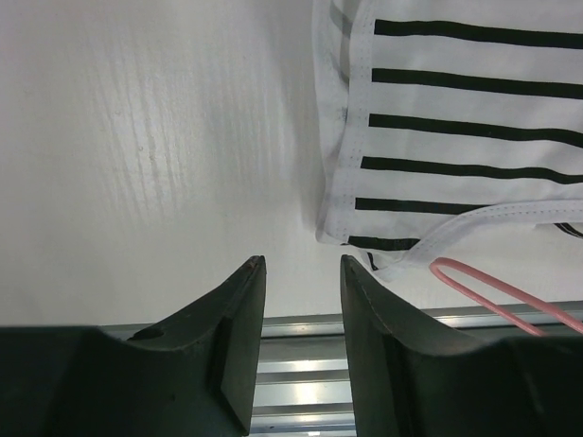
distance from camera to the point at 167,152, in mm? Around 183 mm.
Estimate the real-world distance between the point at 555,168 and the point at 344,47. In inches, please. Around 4.1 in.
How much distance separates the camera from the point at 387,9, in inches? Around 5.6 in.
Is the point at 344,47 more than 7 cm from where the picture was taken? Yep.
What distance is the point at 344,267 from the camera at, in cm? Around 12.9 cm.
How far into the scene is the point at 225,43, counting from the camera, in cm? Around 16.4 cm.
